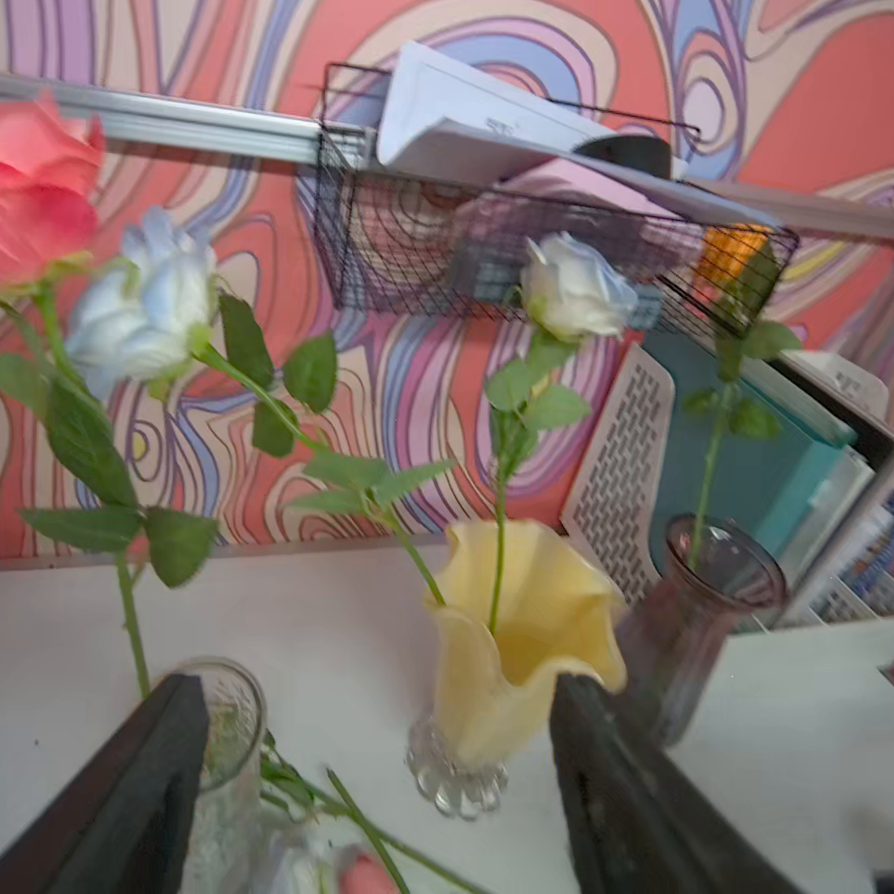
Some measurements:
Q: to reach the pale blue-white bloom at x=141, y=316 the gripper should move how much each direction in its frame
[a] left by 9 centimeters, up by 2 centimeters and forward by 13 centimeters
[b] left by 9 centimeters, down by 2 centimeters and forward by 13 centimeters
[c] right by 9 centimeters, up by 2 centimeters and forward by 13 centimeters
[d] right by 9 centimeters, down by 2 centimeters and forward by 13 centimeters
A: [a]
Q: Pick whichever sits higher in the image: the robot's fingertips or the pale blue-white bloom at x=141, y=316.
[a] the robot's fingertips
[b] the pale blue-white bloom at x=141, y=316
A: [b]
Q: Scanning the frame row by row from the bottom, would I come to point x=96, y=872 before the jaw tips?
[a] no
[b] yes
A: [b]
